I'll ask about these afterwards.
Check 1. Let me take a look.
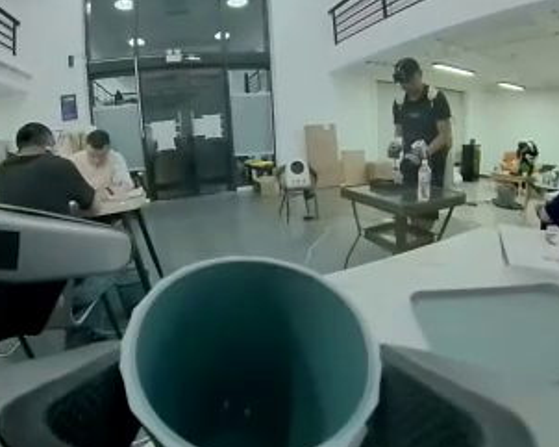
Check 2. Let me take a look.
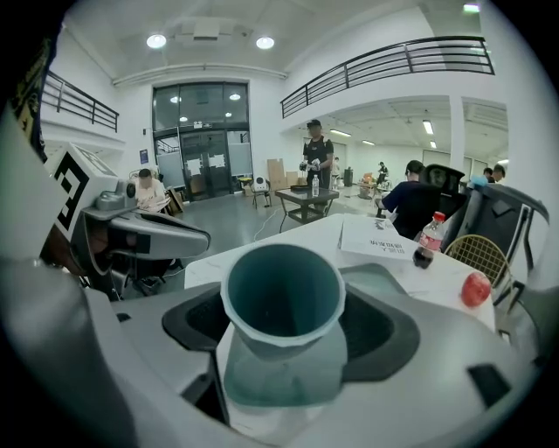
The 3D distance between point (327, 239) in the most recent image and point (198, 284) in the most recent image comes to 0.40 metres.
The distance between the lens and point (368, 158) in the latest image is 4.73 metres.
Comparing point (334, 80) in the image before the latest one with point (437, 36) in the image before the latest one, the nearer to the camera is point (437, 36) in the image before the latest one.
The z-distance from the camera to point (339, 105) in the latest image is 2.39 metres.
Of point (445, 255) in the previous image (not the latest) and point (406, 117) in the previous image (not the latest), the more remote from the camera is point (406, 117) in the previous image (not the latest).
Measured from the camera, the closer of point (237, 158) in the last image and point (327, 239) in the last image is point (327, 239) in the last image.
